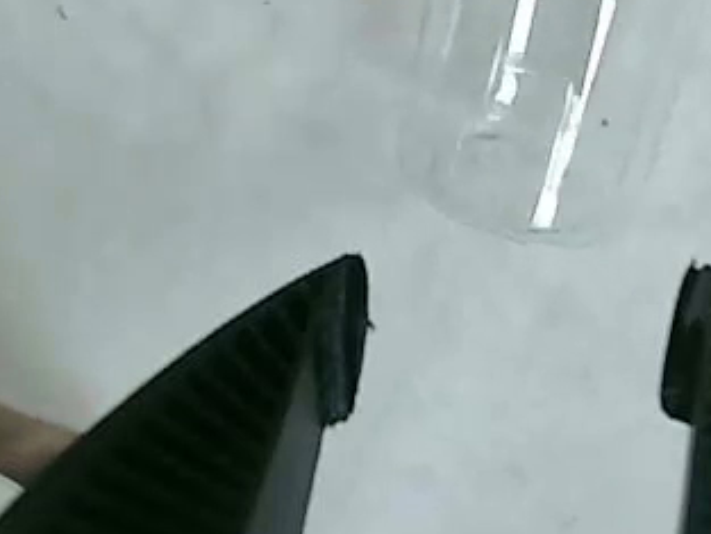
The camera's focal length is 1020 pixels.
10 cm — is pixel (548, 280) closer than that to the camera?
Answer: No
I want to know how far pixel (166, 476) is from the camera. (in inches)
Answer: 3.9 in
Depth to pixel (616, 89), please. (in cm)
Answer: 17.9 cm
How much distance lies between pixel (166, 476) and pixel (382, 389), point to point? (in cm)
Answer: 12.6 cm
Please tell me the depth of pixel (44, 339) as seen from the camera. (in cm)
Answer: 22.9 cm
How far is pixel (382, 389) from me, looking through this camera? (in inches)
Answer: 8.8 in
